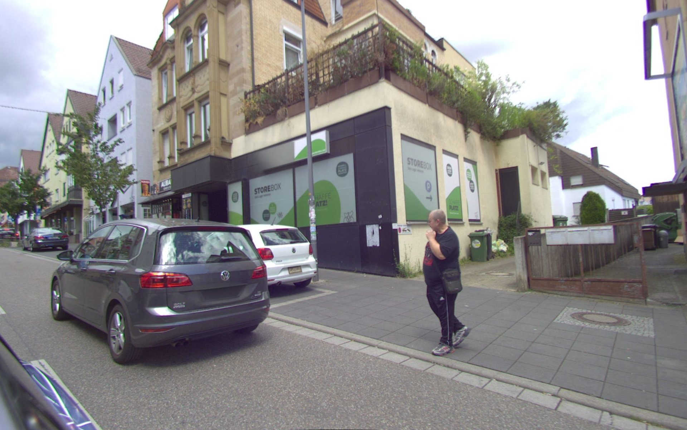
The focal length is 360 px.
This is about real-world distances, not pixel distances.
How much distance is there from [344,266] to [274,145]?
5.29 m

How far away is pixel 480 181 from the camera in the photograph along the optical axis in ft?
50.4

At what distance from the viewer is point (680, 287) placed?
8004 millimetres

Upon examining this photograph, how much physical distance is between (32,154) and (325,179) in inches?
2508

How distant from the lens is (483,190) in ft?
51.0

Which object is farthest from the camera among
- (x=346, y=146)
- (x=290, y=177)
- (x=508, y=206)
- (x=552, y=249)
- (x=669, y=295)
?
(x=508, y=206)

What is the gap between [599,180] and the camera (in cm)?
3380

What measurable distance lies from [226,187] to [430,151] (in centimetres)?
923

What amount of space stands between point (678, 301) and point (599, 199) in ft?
102

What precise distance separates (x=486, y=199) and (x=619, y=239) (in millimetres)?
9082

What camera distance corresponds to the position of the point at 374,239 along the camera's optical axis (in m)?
10.1

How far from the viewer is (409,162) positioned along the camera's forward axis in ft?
35.9

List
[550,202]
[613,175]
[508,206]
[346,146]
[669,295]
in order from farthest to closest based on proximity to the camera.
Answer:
[613,175]
[550,202]
[508,206]
[346,146]
[669,295]

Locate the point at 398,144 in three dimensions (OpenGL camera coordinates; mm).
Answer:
(1735, 1956, -10326)

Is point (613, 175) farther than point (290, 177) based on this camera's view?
Yes

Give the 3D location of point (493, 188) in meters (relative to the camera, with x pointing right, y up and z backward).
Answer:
(7.26, 1.14, -16.67)

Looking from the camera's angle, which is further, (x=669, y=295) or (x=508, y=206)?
(x=508, y=206)

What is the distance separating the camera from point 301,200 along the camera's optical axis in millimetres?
12154

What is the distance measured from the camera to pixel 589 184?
113 feet

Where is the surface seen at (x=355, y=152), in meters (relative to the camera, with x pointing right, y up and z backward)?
(0.52, 1.78, -10.61)

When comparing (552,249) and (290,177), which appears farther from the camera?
(290,177)

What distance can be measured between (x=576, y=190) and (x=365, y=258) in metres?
34.0

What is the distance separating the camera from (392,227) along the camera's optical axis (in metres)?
9.63
